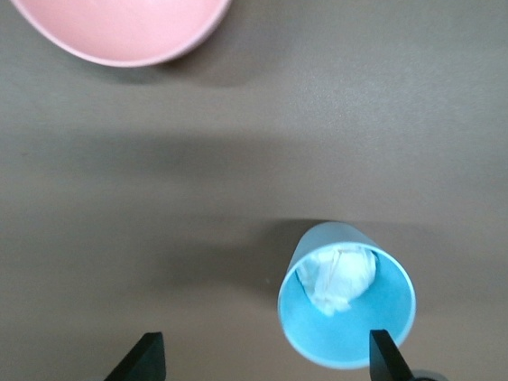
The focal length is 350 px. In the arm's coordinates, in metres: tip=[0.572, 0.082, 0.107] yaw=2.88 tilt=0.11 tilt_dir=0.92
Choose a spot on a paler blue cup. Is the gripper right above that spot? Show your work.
Paler blue cup: at (334, 341)
Spot straight below the gripper: (281, 254)
Offset right in the image ≈ 0.036 m
Offset up in the image ≈ -0.036 m
Image right, in the arm's axes = (cos(yaw), sin(yaw)) = (cos(2.88), sin(2.88)) = (-0.966, 0.259)
Image up, in the arm's axes = (-sin(yaw), cos(yaw)) = (-0.259, -0.966)
Move = offset right * image right + offset up * image up = 0.036 * (-0.966, 0.259) + (-0.036) * (-0.259, -0.966) = (-0.025, 0.044) m
New position = tip + move = (0.572, 0.082) + (-0.025, 0.044) = (0.547, 0.126) m
Distance to move = sqrt((-0.025)^2 + 0.044^2) = 0.051 m
Lined up (within 0.02 m)? 0.051 >= 0.02, so no
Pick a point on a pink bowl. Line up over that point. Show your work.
Pink bowl: at (117, 28)
Spot straight below the gripper: (281, 254)
Offset right in the image ≈ -0.105 m
Offset up in the image ≈ 0.161 m
Image right, in the arm's axes = (cos(yaw), sin(yaw)) = (cos(2.88), sin(2.88)) = (-0.966, 0.259)
Image up, in the arm's axes = (-sin(yaw), cos(yaw)) = (-0.259, -0.966)
Move = offset right * image right + offset up * image up = -0.105 * (-0.966, 0.259) + 0.161 * (-0.259, -0.966) = (0.060, -0.183) m
New position = tip + move = (0.572, 0.082) + (0.060, -0.183) = (0.632, -0.101) m
Distance to move = sqrt(0.060^2 + (-0.183)^2) = 0.193 m
Lined up before the move (within 0.02 m)? 0.193 >= 0.02, so no
